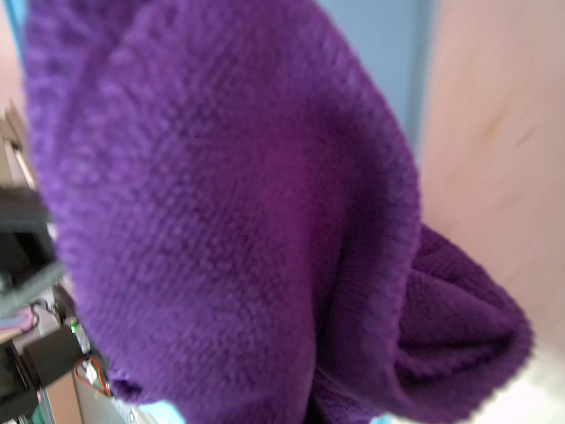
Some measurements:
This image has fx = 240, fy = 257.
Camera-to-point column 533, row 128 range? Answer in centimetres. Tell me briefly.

The depth of point column 533, row 128 is 7.5 centimeters.

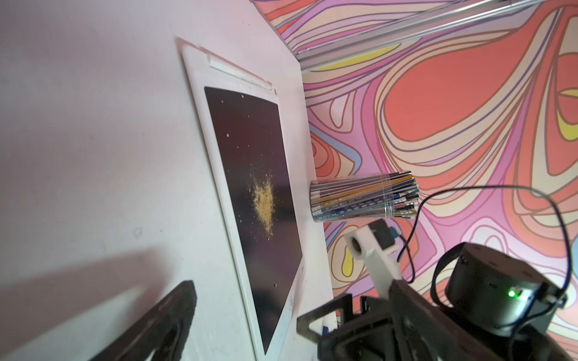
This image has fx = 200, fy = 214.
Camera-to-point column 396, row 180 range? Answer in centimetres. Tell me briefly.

The depth of point column 396, row 180 is 36.1 centimeters.

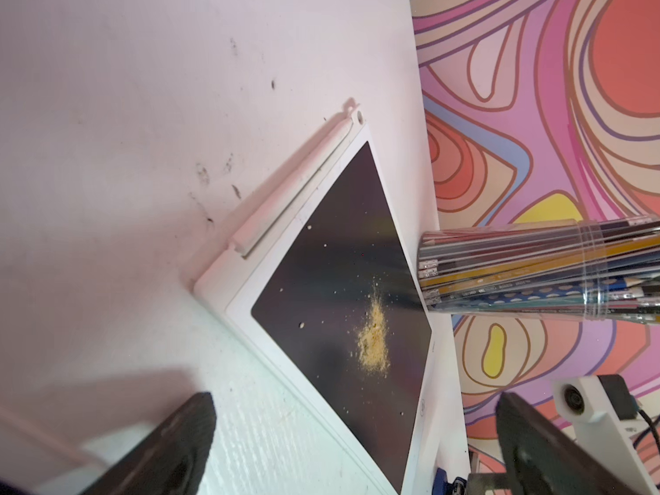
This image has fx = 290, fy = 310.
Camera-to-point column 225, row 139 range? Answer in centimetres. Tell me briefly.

The depth of point column 225, row 139 is 11.4 centimeters.

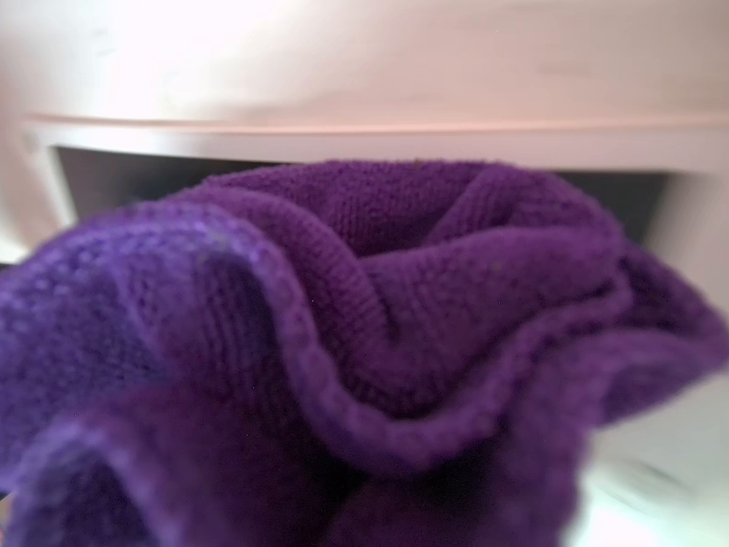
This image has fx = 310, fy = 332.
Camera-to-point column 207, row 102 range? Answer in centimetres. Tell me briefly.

The depth of point column 207, row 102 is 9.4 centimeters.

